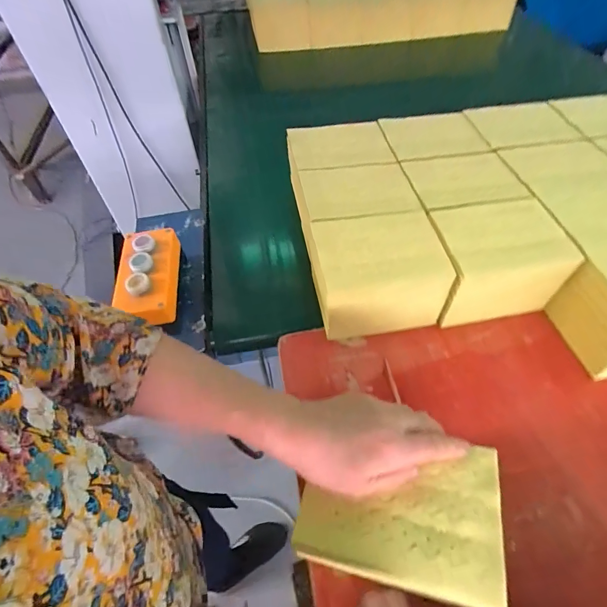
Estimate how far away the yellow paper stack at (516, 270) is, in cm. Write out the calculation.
Opposite edges: (451, 257), (584, 257)
Actual span ≈ 19.1 cm
Span in pixels = 584 − 451 = 133 px
Focal length ≈ 380 px
Depth = focal length × actual span ÷ span in pixels = 380 × 19.1 ÷ 133 = 54.6 cm
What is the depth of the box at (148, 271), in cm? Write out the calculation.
Opposite edges: (152, 229), (152, 325)
Actual span ≈ 12.9 cm
Span in pixels = 325 − 229 = 96 px
Depth = focal length × actual span ÷ span in pixels = 380 × 12.9 ÷ 96 = 51.1 cm
